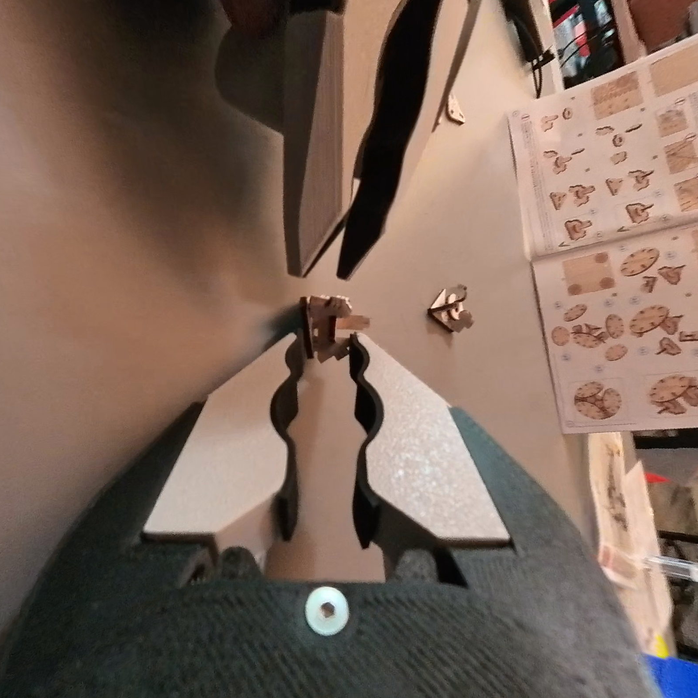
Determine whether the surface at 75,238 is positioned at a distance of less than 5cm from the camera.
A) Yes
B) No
B)
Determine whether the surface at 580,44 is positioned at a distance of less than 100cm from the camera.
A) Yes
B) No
B)
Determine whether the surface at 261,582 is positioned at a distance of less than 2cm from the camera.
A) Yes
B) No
B)
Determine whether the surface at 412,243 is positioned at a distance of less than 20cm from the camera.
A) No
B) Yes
A)
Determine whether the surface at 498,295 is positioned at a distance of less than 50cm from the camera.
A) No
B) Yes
B)
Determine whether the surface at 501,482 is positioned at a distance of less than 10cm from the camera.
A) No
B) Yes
B)
